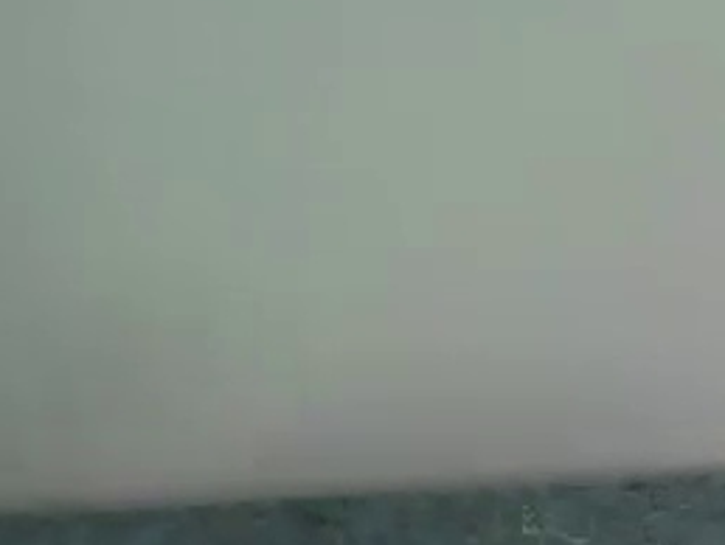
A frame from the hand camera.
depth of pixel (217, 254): 15.2 inches
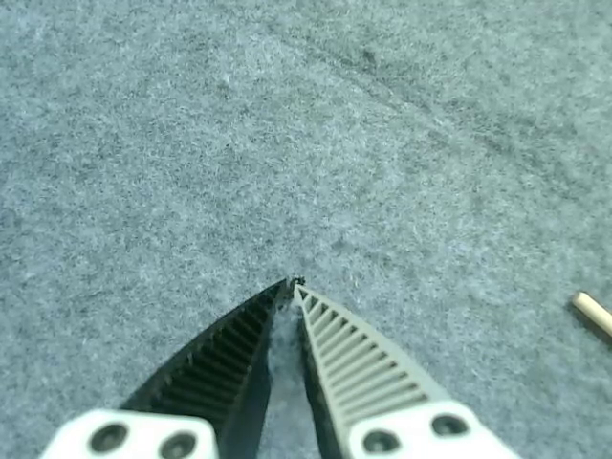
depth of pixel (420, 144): 6.8 inches
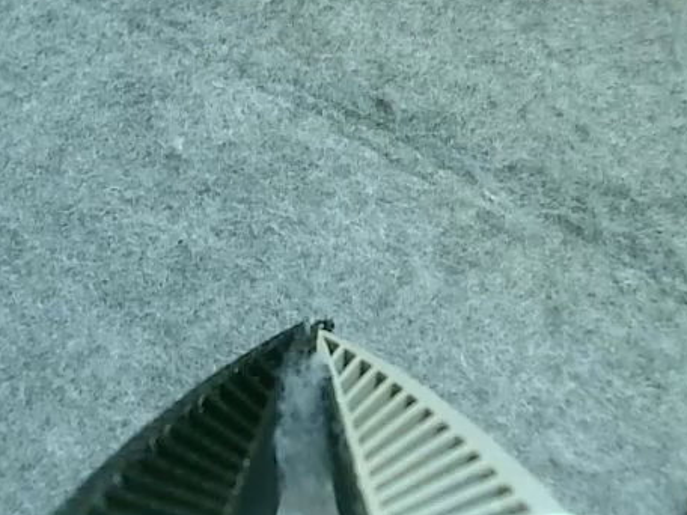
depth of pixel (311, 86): 7.8 inches
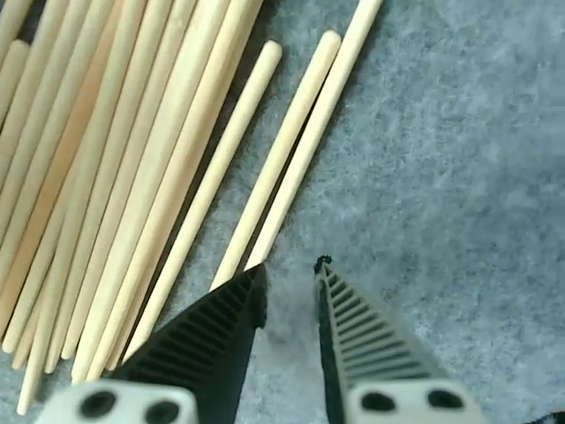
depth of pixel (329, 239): 5.6 inches
